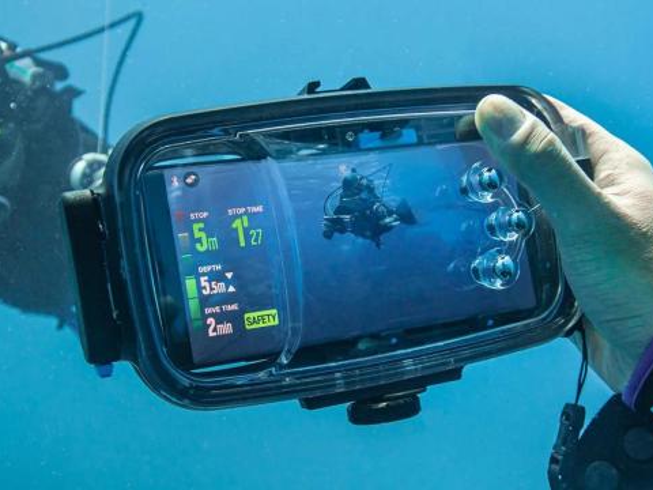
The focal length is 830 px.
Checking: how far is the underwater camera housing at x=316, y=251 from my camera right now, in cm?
32.9 cm
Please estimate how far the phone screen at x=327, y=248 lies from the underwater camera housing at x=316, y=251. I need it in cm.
0.5 cm
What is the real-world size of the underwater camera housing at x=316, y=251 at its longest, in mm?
189 mm
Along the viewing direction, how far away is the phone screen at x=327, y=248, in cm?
33.1 cm
